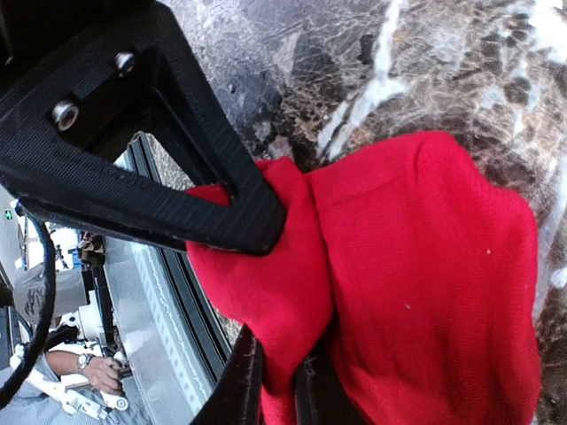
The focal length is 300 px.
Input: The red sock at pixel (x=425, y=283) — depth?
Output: 2.4 inches.
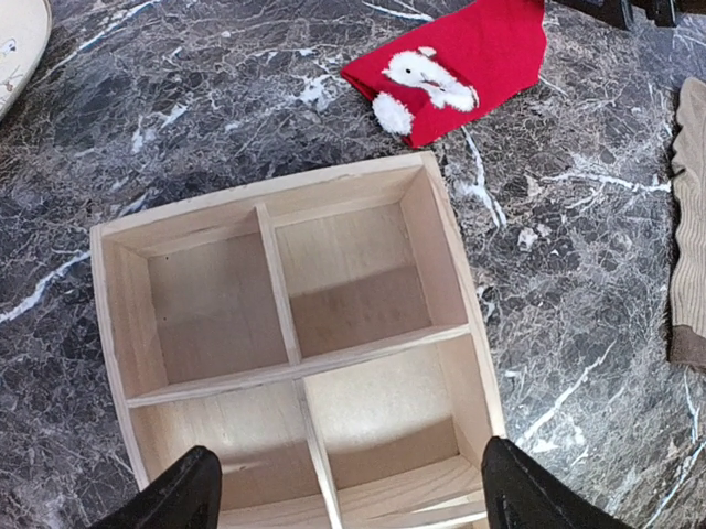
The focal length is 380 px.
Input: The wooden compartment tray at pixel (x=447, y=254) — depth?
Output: 6.2 inches.
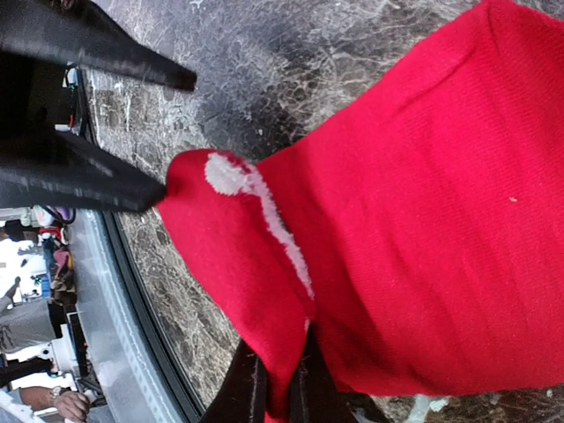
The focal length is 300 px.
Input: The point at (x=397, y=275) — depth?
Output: 2.5 inches.
